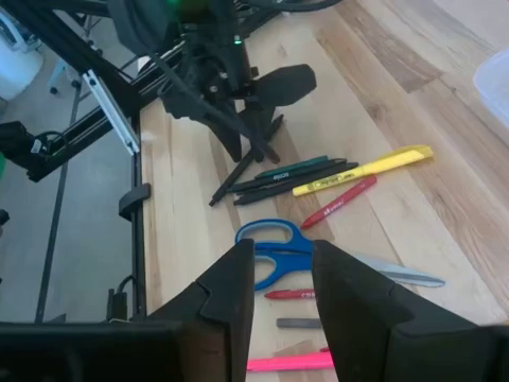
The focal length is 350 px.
Would at least one of these be false in the camera view: 'the red crayon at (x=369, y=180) is right of the gripper', 'the gripper is left of the red crayon'?
Answer:
No
Which image direction, right or left, takes a centred tool toward the red crayon?
Answer:
Right
